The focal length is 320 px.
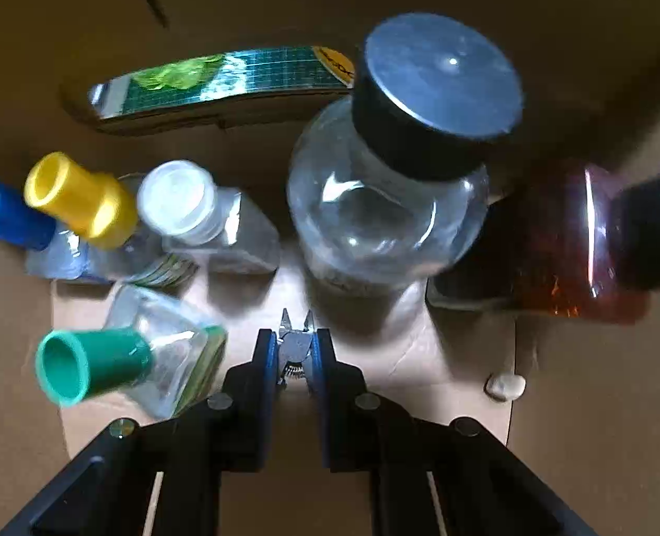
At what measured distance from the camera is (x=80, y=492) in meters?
0.037

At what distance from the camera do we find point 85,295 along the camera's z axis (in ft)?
0.593

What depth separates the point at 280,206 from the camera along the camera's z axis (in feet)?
0.625

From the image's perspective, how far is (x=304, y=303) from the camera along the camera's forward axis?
18.8 cm

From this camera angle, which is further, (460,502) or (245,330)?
(245,330)

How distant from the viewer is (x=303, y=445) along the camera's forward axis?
179 mm

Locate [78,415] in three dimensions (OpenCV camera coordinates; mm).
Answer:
(-192, 119, 175)

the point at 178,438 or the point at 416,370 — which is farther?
the point at 416,370

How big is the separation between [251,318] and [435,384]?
12.0 centimetres

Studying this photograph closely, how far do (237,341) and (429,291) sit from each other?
118 millimetres

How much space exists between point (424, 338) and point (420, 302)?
0.022 metres

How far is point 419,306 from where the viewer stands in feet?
0.624

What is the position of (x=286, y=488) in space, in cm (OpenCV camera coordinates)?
(-2.5, 14.7, 17.7)

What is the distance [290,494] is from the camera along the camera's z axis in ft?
0.579

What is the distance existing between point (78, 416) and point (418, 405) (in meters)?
0.251

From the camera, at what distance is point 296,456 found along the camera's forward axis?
17.9cm

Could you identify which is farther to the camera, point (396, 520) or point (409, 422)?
point (409, 422)

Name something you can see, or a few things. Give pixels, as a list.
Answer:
- tilted green-capped bottle (130, 363)
- amber bottle (569, 243)
- box stand blue-capped (10, 222)
- large black-lidded bottle (396, 201)
